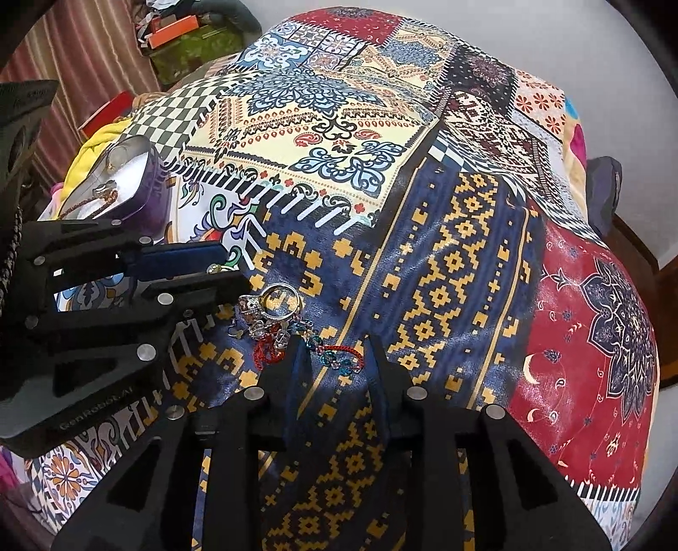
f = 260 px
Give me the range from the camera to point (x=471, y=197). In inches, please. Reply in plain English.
That's 4.7 inches.
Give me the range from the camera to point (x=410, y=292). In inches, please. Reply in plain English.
That's 4.7 inches.
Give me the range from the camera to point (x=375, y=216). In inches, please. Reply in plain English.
That's 4.9 inches.
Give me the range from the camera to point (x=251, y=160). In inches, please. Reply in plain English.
That's 5.6 inches.
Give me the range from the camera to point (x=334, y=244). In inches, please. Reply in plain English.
That's 5.0 inches.
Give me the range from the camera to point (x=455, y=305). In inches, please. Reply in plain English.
That's 4.5 inches.
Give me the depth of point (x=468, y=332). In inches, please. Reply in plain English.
4.4 inches from the camera.
